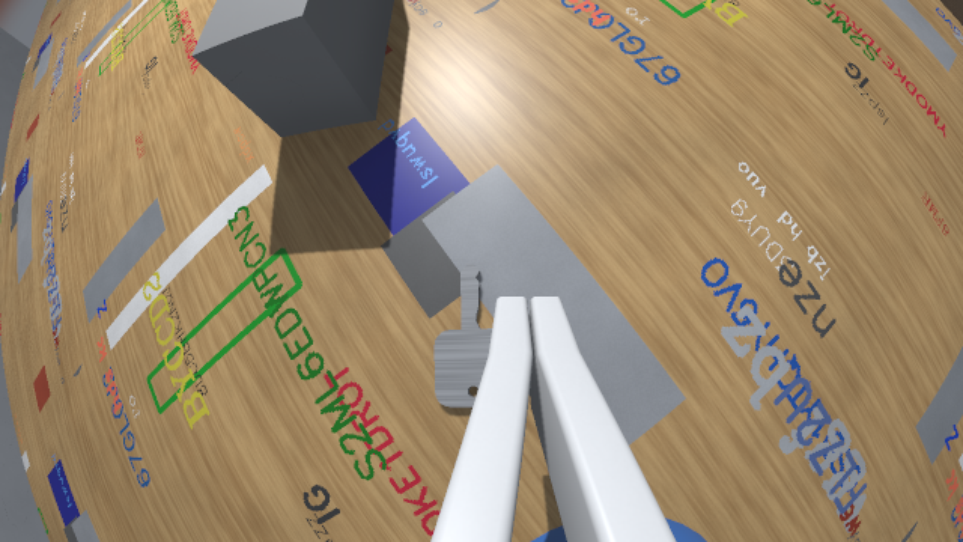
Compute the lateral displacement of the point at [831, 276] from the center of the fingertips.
Right 132 mm.

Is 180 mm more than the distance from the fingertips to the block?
Yep.

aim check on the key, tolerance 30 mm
Nope.

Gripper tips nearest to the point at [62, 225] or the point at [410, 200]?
The point at [410, 200].

